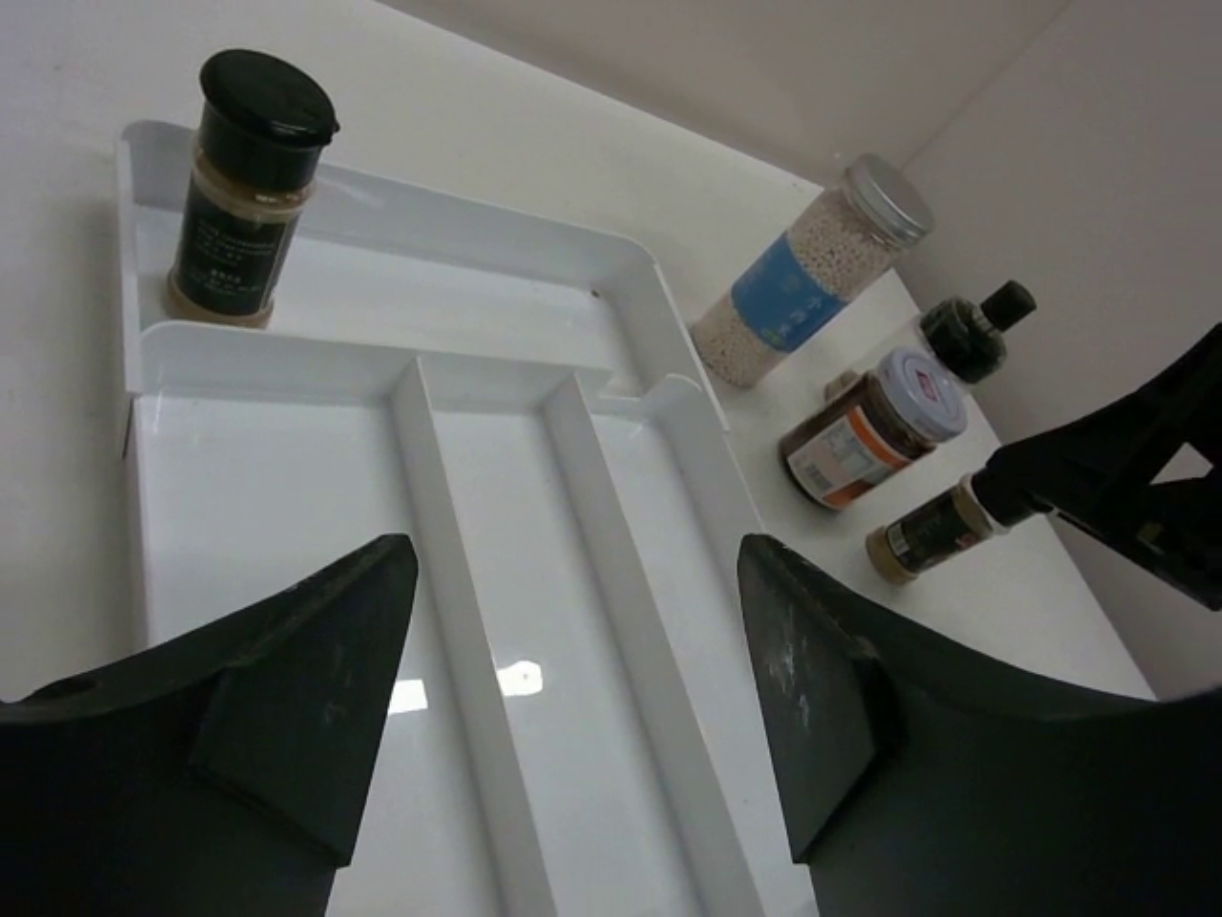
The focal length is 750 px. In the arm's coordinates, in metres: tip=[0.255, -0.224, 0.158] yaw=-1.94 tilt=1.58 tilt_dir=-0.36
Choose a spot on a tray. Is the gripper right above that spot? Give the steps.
Tray: pixel (575, 765)
Going straight down, the gripper lands at: (348, 758)
Offset right in the image: about 0.086 m
Offset up in the image: about 0.013 m
Image right, in the arm's axes = (cos(yaw), sin(yaw)) = (cos(-1.94), sin(-1.94)) = (-0.361, -0.933)
Image up, in the arm's axes = (-sin(yaw), cos(yaw)) = (0.933, -0.361)
Move = offset right * image right + offset up * image up = 0.086 * (-0.361, -0.933) + 0.013 * (0.933, -0.361) = (-0.019, -0.085) m
Target = tip + move = (0.255, -0.224) + (-0.019, -0.085) = (0.236, -0.309) m
Length of the move = sqrt((-0.019)^2 + (-0.085)^2) = 0.087 m
Lined up (within 0.02 m)? 0.087 >= 0.02, so no
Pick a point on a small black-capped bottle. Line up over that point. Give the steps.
Small black-capped bottle: pixel (270, 123)
Going straight down, the gripper lands at: (348, 758)
Offset right in the image: about -0.092 m
Offset up in the image: about 0.144 m
Image right, in the arm's axes = (cos(yaw), sin(yaw)) = (cos(-1.94), sin(-1.94)) = (-0.361, -0.933)
Image up, in the arm's axes = (-sin(yaw), cos(yaw)) = (0.933, -0.361)
Move = offset right * image right + offset up * image up = -0.092 * (-0.361, -0.933) + 0.144 * (0.933, -0.361) = (0.168, 0.034) m
Target = tip + move = (0.255, -0.224) + (0.168, 0.034) = (0.423, -0.190) m
Length of the move = sqrt(0.168^2 + 0.034^2) = 0.171 m
Already lined up (within 0.02 m)? 0.171 >= 0.02, so no
